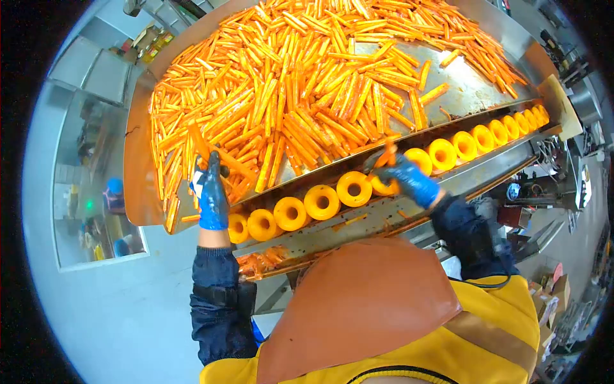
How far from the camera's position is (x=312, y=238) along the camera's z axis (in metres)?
0.675

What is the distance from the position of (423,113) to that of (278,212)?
0.444 meters

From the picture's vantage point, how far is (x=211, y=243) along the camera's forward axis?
0.300m

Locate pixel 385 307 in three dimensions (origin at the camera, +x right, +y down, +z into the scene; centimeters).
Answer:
(7.1, 12.8, 19.4)

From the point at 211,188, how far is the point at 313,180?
378 millimetres

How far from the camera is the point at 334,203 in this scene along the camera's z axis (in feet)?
1.593

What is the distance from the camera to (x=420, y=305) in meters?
0.180

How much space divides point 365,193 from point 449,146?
266 mm

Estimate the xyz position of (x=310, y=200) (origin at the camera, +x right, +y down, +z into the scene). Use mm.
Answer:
(-33, 11, 489)

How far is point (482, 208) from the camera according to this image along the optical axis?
3.534 feet

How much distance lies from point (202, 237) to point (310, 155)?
0.283 metres

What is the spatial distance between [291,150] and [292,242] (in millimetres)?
353

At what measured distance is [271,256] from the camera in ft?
2.185

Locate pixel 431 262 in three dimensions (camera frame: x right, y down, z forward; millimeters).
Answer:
(153, 94, 238)

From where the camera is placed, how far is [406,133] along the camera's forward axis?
42.6 centimetres

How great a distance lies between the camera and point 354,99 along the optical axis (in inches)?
16.20

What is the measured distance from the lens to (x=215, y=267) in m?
0.289
